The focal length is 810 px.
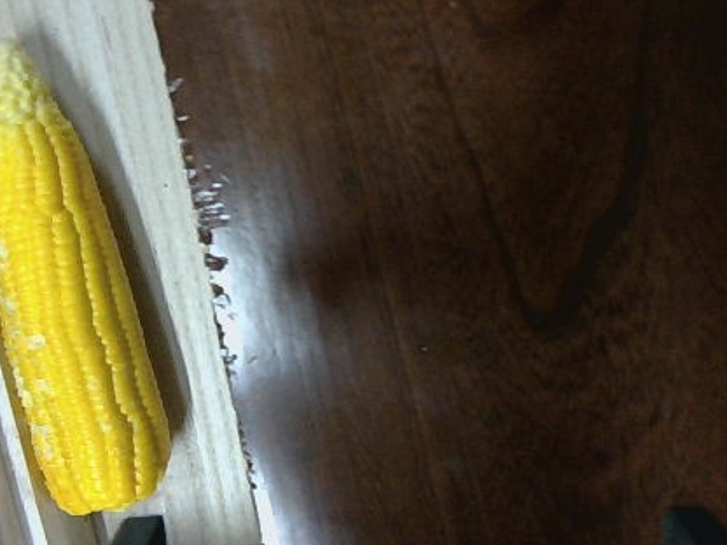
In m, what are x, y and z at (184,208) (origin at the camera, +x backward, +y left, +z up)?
(-0.329, 0.073, 0.026)

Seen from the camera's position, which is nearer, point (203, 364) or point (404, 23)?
point (404, 23)

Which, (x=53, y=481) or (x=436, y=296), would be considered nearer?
(x=436, y=296)

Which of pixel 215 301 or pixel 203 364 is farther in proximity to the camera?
pixel 203 364

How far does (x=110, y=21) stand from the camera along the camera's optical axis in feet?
1.050

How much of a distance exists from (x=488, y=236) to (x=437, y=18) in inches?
2.56

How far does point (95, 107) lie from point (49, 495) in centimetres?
15.3

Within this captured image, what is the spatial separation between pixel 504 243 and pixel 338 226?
0.049m

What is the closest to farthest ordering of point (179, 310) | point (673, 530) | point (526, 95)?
1. point (673, 530)
2. point (526, 95)
3. point (179, 310)

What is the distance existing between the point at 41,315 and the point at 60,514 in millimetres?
87

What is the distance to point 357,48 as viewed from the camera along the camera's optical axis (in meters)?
0.232

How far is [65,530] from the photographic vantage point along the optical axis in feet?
1.056

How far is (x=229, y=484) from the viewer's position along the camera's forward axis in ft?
1.160

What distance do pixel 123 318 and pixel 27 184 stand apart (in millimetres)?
59

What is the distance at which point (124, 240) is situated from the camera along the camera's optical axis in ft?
1.091

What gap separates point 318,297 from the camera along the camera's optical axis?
0.241 metres

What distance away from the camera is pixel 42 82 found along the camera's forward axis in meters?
0.310

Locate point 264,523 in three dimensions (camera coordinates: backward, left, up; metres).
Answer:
(-0.251, 0.030, -0.077)

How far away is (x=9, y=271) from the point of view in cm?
28.8

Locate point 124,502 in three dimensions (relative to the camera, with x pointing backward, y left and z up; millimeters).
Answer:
(-298, 87, -84)

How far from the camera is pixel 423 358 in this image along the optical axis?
24.3 cm

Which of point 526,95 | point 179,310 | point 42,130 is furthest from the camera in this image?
point 179,310

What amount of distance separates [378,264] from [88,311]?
116 millimetres
